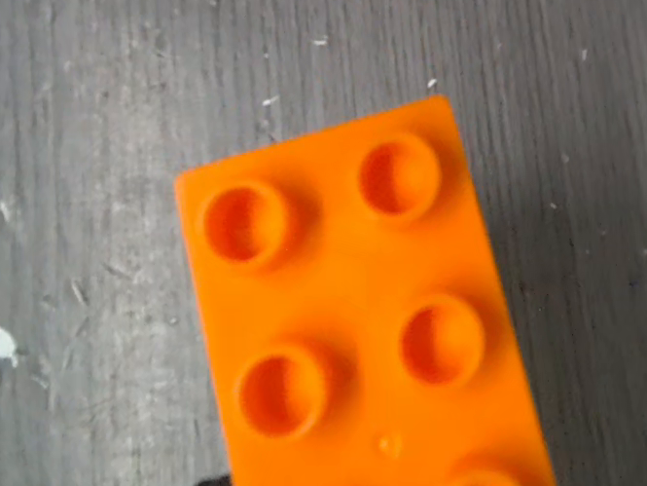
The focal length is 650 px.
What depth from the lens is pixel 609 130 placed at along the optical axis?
12.8 cm

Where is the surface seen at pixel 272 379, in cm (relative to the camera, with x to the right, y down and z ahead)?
(-0.5, 1.3, 7.8)

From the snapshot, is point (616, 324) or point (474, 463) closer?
point (474, 463)

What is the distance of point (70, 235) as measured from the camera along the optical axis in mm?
153

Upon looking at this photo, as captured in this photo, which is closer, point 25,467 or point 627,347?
point 627,347

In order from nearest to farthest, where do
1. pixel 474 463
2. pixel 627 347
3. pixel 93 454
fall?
pixel 474 463, pixel 627 347, pixel 93 454

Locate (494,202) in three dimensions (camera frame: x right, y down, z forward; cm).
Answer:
(3.6, -0.8, 13.3)

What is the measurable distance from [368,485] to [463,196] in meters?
0.030

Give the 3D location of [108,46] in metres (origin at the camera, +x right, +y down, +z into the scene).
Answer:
(-0.046, -0.041, 0.154)

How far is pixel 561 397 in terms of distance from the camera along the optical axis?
5.08 inches

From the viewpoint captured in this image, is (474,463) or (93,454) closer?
(474,463)

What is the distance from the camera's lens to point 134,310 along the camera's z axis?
0.490 feet

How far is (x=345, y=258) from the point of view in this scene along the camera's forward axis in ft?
0.249

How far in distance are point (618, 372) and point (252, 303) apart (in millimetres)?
84

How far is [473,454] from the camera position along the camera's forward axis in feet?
0.236

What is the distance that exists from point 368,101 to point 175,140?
42 mm

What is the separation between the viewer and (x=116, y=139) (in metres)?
0.152

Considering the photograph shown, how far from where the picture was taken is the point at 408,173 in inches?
2.96

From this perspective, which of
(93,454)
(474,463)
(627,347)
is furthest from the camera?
(93,454)

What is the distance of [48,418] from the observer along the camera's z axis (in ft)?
0.500

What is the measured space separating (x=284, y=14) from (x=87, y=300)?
0.226 feet

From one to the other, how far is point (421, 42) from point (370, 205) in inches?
2.96

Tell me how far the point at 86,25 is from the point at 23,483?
0.289ft
